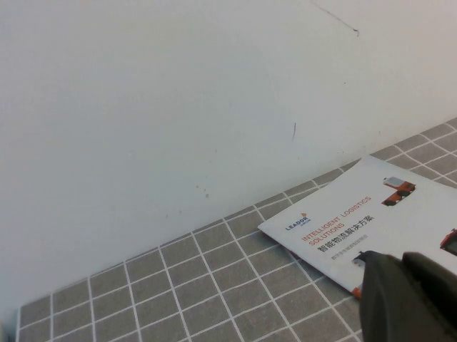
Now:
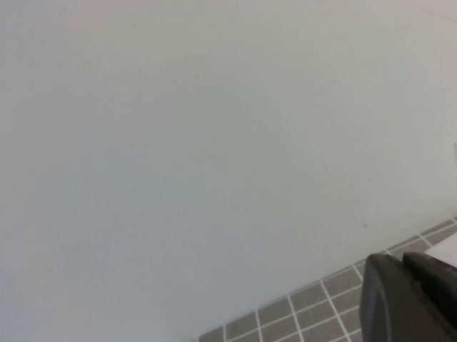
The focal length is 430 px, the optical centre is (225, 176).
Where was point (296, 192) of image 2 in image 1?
[142, 162]
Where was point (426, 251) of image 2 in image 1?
[259, 226]
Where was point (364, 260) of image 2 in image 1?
[203, 228]
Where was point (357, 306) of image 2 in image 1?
[192, 279]
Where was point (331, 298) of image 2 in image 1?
[168, 268]
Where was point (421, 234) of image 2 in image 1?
[256, 205]
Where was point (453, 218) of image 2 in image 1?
[284, 192]
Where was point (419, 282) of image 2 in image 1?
on the gripper
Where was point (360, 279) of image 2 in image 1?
[198, 249]
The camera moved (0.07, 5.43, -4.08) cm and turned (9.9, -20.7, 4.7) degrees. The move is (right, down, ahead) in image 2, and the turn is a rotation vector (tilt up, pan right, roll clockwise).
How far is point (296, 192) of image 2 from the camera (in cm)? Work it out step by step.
Match in image 1: (142, 162)
Lens distortion: small
Corrected for the turn = (142, 162) rotated by (-9.9, 20.7, -4.7) degrees = (302, 238)
Disparity in y = 238 - 192 = 46 px
Pixels from centre = 238 - 176 = 62 px
Depth = (focal length · move down - pixels from centre · move ahead) / disparity = (430 · 5.43 - 62 · (-4.08)) / 46 = (2334.9 - (-252.96)) / 46 = 2587.86 / 46 = 56.3 cm
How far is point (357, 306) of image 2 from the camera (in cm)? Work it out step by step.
Match in image 1: (192, 279)
Lens distortion: small
Corrected for the turn = (192, 279) rotated by (-9.9, 20.7, -4.7) degrees = (367, 365)
Disparity in y = 365 - 306 = 59 px
Pixels from centre = 365 - 176 = 189 px
Depth = (focal length · move down - pixels from centre · move ahead) / disparity = (430 · 5.43 - 189 · (-4.08)) / 59 = (2334.9 - (-771.12)) / 59 = 3106.02 / 59 = 52.6 cm
